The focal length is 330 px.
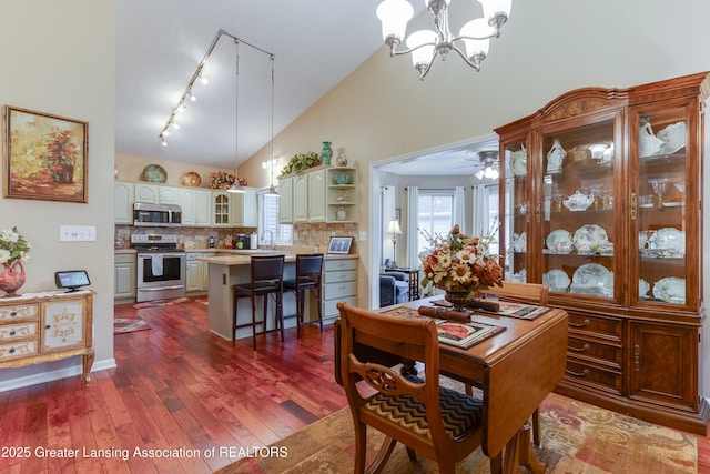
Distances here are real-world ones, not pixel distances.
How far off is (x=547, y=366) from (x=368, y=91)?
12.6 ft

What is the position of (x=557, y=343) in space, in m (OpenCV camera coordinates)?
(0.96, 0.51, 1.56)

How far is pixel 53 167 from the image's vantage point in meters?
2.48

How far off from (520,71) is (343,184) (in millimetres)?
2359

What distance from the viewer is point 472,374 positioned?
1097mm

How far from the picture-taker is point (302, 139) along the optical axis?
5398 millimetres

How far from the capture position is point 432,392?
1075 millimetres

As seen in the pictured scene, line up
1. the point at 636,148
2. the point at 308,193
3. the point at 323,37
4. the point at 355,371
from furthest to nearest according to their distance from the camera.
1. the point at 308,193
2. the point at 323,37
3. the point at 636,148
4. the point at 355,371

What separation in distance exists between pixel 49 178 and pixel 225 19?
228 cm

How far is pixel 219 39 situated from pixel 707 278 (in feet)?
15.7

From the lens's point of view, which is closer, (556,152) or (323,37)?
(556,152)

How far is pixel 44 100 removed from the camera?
2463 mm

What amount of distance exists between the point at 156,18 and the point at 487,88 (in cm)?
335

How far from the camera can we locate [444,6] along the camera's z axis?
5.80 ft

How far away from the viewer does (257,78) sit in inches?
175

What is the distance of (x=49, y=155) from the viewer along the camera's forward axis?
247cm

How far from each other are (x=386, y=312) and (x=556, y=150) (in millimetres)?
1947

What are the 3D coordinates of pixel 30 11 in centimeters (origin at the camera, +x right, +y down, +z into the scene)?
(-234, -163, 238)

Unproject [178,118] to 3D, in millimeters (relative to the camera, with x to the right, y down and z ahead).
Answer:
(-2742, -1839, 5102)

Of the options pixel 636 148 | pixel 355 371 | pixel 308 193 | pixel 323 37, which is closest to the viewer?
pixel 355 371

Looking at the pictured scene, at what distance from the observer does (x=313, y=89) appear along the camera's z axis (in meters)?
4.81

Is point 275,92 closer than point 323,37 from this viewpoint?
No

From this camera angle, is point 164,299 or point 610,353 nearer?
point 610,353
